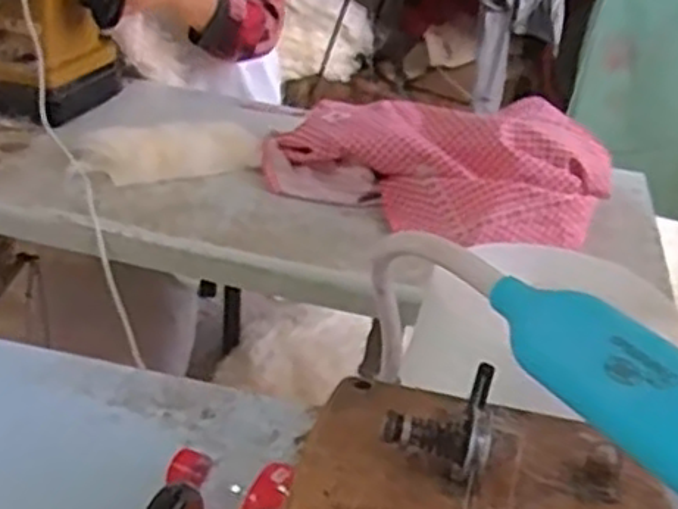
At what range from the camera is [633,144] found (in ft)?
7.812

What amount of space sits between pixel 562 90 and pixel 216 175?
1.729m

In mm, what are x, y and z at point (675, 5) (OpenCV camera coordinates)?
(860, -637, 2272)

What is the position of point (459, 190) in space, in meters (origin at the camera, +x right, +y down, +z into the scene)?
(0.137, -0.073, 1.010)

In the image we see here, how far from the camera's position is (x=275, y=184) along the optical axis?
107.4 cm

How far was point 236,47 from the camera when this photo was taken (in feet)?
4.838

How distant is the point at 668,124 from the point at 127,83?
1485 millimetres

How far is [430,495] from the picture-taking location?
31.4 centimetres

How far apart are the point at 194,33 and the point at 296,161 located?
48.2 cm

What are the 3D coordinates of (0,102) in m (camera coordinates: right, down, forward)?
(-0.447, -0.201, 1.162)

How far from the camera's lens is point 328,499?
310 millimetres

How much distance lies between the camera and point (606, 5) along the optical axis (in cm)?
242.2

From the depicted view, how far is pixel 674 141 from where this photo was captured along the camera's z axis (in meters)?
2.257

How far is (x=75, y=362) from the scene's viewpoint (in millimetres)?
724

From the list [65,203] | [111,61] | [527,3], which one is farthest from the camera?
[527,3]

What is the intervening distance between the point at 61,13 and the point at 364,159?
48.1cm

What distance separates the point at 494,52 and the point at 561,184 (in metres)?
1.525

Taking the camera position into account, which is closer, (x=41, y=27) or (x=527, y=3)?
(x=41, y=27)

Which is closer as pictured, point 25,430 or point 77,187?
point 25,430

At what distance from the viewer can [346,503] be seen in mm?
308

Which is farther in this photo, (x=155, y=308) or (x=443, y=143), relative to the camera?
(x=155, y=308)

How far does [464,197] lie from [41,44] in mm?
587

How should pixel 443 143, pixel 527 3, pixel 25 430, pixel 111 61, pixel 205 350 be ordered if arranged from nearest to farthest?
pixel 25 430 → pixel 443 143 → pixel 111 61 → pixel 205 350 → pixel 527 3
